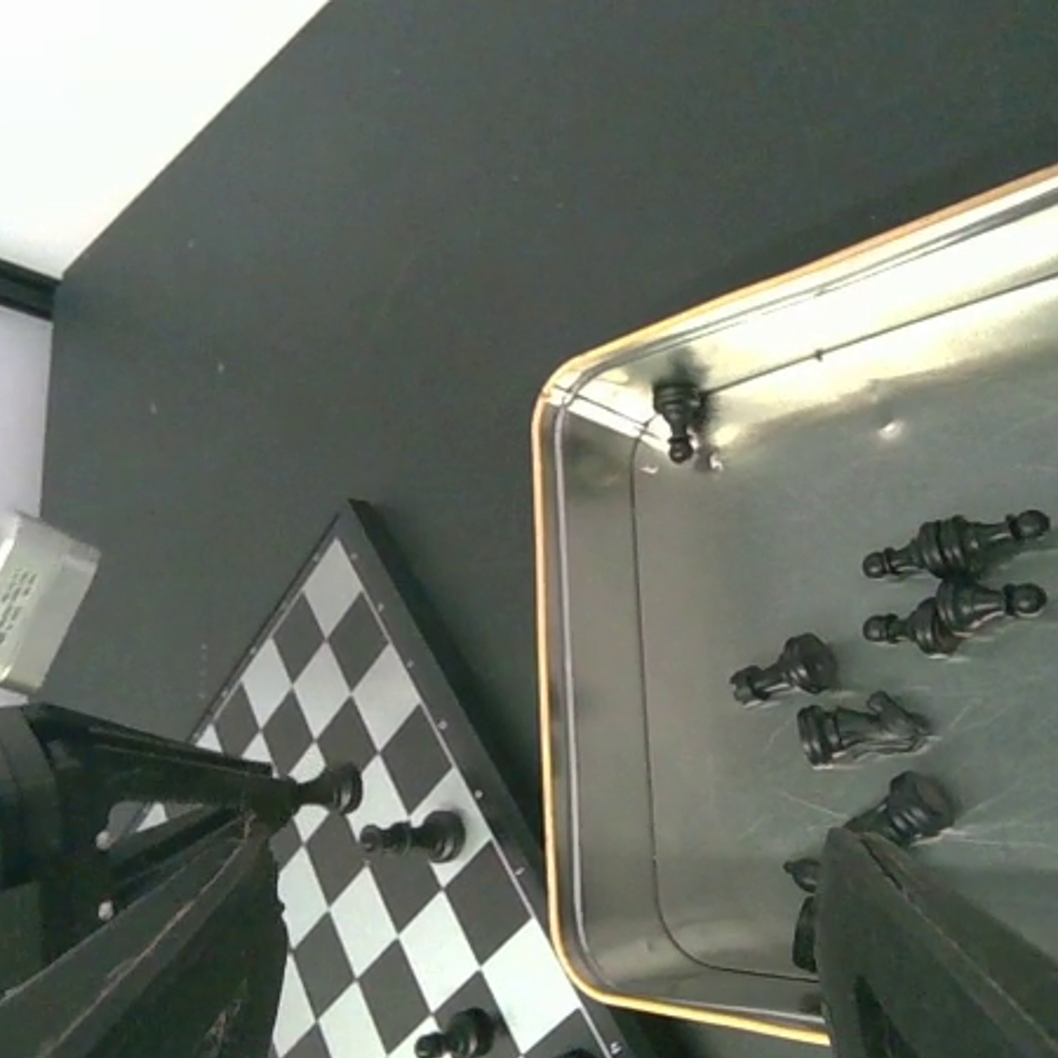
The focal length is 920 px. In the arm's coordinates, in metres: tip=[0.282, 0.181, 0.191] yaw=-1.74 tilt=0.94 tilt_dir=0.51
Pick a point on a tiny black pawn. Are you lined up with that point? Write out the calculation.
Tiny black pawn: at (675, 398)
Where the gripper would land if it went straight down: (1020, 822)
Gap right in the picture ≈ -0.084 m
Gap up in the picture ≈ 0.131 m
Picture right, in the arm's axes = (cos(yaw), sin(yaw)) = (cos(-1.74), sin(-1.74)) = (-0.168, -0.986)
Picture up, in the arm's axes = (-sin(yaw), cos(yaw)) = (0.986, -0.168)
Move = gap right × picture right + gap up × picture up = -0.084 × (-0.168, -0.986) + 0.131 × (0.986, -0.168) = (0.143, 0.061) m
Goal = tip + move = (0.282, 0.181) + (0.143, 0.061) = (0.425, 0.242) m
Length of the move = √(0.143² + 0.061²) = 0.155 m
Lined up (within 0.02 m)? 0.155 ≥ 0.02, so no
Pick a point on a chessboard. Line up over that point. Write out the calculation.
Chessboard: at (403, 939)
Where the gripper would land if it went straight down: (1020, 822)
Gap right in the picture ≈ -0.218 m
Gap up in the picture ≈ -0.048 m
Picture right, in the arm's axes = (cos(yaw), sin(yaw)) = (cos(-1.74), sin(-1.74)) = (-0.168, -0.986)
Picture up, in the arm's axes = (-sin(yaw), cos(yaw)) = (0.986, -0.168)
Move = gap right × picture right + gap up × picture up = -0.218 × (-0.168, -0.986) + (-0.048) × (0.986, -0.168) = (-0.011, 0.223) m
Goal = tip + move = (0.282, 0.181) + (-0.011, 0.223) = (0.271, 0.404) m
Length of the move = √((-0.011)² + 0.223²) = 0.223 m
Already lined up (within 0.02 m)? 0.223 ≥ 0.02, so no
